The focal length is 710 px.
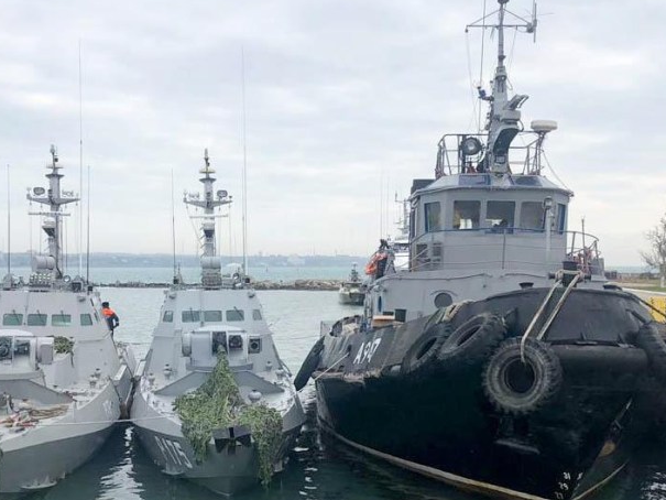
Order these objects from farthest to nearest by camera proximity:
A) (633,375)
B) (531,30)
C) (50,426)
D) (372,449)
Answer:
1. (531,30)
2. (372,449)
3. (50,426)
4. (633,375)

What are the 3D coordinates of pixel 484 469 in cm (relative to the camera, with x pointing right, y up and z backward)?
(256, -372, -1196)

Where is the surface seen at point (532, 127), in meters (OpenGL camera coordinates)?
(4.52, 2.78, -16.39)

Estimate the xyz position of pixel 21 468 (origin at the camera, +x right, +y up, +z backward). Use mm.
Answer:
(-5539, -3888, -12268)

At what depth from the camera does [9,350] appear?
1399 cm

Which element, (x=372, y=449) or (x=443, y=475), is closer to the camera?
(x=443, y=475)

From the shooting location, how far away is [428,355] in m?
11.7

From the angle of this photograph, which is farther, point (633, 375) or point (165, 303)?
point (165, 303)

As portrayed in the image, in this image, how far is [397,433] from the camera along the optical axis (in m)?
13.7

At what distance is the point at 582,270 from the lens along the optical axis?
1313 cm

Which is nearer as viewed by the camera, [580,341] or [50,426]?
[580,341]

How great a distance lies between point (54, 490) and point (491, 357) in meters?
8.65

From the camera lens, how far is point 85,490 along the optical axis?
533 inches

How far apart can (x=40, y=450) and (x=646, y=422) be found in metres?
10.7

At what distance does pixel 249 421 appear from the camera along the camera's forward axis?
12.9 meters

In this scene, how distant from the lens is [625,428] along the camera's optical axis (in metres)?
11.6

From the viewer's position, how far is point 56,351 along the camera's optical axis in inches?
661

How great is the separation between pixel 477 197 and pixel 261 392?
641 cm

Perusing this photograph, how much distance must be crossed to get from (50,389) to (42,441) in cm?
193

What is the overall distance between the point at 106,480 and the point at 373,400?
5.77 meters

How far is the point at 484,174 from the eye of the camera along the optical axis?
1594 cm

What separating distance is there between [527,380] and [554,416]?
643mm

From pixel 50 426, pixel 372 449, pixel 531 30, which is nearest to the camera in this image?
pixel 50 426
